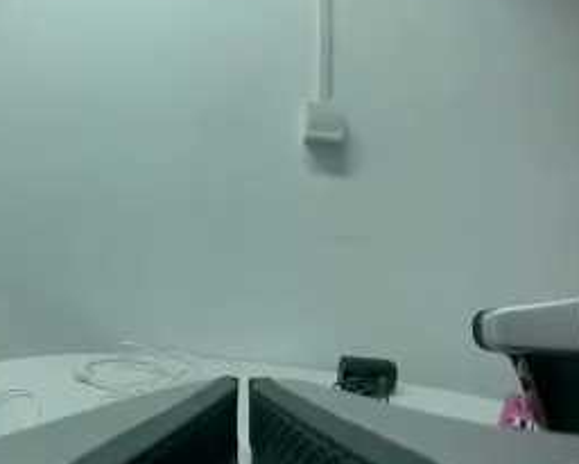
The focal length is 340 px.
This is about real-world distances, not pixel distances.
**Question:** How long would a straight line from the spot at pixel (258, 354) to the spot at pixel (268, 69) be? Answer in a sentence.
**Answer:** A string stretched from the spot at pixel (258, 354) to the spot at pixel (268, 69) would measure 697mm.

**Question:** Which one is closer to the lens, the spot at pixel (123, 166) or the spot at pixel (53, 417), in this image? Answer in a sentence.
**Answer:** Comparing how far the spot at pixel (123, 166) and the spot at pixel (53, 417) are from the camera, the nearer is the spot at pixel (53, 417).

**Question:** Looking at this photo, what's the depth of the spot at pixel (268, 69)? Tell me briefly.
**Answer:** The spot at pixel (268, 69) sits 782mm from the camera.

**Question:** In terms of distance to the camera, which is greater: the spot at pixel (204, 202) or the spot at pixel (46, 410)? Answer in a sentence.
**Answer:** Between the spot at pixel (204, 202) and the spot at pixel (46, 410), the object deeper in the scene is the spot at pixel (204, 202).

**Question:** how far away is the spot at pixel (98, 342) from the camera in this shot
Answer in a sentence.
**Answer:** The camera sees the spot at pixel (98, 342) at a depth of 766mm.

